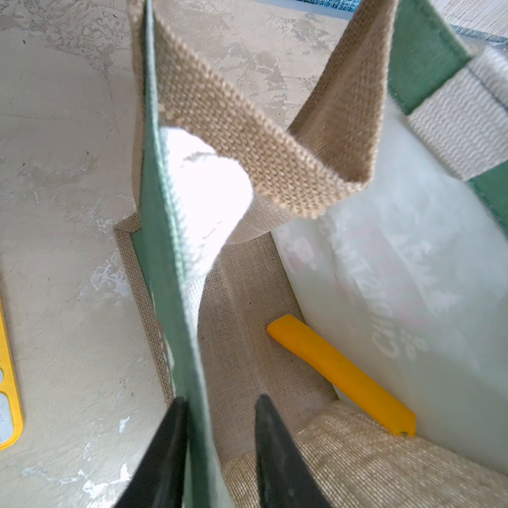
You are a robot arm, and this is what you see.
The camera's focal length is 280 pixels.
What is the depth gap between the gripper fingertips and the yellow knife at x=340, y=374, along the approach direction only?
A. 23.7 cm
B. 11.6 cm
B. 11.6 cm
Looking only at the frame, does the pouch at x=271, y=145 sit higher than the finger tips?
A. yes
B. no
A. yes
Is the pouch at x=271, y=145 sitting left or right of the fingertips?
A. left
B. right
B. right
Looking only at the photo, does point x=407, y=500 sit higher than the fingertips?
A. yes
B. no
B. no
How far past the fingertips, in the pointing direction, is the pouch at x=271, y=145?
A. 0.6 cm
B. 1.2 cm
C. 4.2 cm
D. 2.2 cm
D. 2.2 cm
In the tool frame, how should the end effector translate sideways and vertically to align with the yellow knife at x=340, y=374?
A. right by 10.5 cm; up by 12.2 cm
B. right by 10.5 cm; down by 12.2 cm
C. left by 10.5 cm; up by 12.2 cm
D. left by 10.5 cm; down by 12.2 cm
B. right by 10.5 cm; down by 12.2 cm
